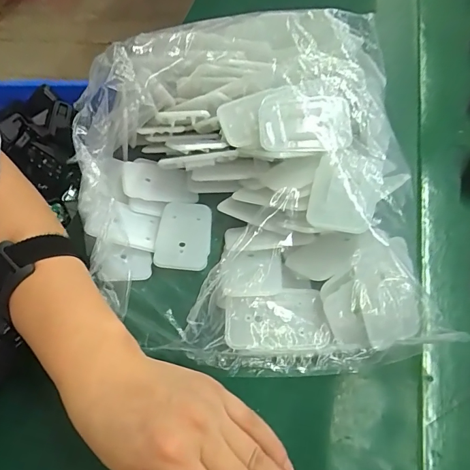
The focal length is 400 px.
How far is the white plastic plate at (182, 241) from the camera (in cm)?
33.9
